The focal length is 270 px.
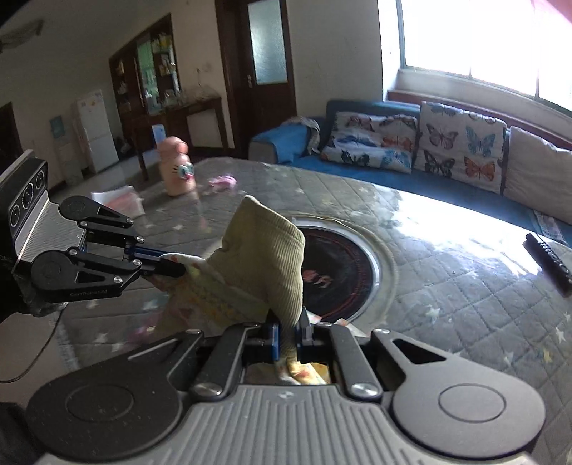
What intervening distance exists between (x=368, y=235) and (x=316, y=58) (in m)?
2.020

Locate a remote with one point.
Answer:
[547,259]

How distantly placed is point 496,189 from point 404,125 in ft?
2.469

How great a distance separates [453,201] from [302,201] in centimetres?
108.5

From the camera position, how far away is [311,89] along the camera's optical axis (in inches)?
77.80

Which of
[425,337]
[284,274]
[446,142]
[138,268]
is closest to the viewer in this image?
[284,274]

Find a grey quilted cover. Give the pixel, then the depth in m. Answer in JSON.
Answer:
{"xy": [447, 286], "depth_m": 0.346}

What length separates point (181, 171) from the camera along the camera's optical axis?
63.9 cm

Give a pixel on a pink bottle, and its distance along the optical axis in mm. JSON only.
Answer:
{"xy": [177, 172], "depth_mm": 633}

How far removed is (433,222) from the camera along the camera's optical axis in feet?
1.585

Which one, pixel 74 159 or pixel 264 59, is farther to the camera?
pixel 74 159

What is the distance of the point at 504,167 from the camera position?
120.1 cm

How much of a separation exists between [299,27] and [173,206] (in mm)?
2056

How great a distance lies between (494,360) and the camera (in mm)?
235

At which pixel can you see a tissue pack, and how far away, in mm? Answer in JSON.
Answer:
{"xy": [122, 200], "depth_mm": 573}

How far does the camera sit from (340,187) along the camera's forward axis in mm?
629

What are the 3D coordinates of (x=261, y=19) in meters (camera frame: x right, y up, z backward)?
(-0.254, 2.405, -2.026)

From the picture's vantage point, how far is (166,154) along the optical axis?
60.8 cm

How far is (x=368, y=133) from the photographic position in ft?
5.431

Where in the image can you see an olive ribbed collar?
[266,250]

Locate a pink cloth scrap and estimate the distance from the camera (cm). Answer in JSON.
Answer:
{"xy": [223, 181], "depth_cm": 67.4}

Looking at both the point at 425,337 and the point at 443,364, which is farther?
the point at 425,337

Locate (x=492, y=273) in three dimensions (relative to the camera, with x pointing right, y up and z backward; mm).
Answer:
(352, -43, -351)
